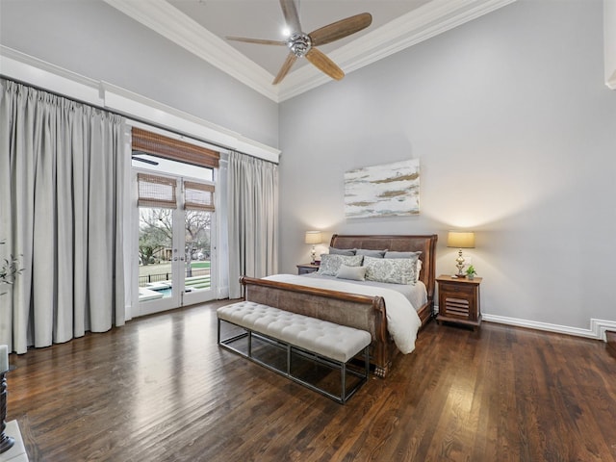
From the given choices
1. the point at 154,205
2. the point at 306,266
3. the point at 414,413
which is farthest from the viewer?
the point at 306,266

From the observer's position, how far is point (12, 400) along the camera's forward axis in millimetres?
2025

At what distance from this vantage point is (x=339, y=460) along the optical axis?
1499mm

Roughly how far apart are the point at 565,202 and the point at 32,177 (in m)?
6.29

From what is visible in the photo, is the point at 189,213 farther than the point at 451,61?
Yes

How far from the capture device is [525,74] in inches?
139

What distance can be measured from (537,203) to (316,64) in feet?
11.0

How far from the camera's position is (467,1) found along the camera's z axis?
3789 mm

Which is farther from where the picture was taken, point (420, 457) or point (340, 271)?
point (340, 271)

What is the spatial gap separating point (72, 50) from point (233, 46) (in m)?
2.43

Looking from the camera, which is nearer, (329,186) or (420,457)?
(420,457)

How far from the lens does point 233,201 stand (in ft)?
16.9

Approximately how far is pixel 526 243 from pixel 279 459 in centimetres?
384

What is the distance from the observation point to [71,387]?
222cm

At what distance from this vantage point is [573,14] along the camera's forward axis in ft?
10.7

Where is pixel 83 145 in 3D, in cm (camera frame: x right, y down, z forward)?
(-284, -108, 335)

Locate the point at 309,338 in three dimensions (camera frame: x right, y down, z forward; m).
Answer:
(0.01, 0.90, 2.23)

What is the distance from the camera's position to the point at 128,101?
3.73 meters

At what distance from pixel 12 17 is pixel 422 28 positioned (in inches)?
208

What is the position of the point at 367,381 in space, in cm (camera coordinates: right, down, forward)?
(52, 132, 233)

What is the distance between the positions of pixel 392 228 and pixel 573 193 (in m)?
2.28

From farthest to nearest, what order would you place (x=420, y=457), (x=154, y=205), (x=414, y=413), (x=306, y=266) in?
(x=306, y=266), (x=154, y=205), (x=414, y=413), (x=420, y=457)

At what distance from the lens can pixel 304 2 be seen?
152 inches
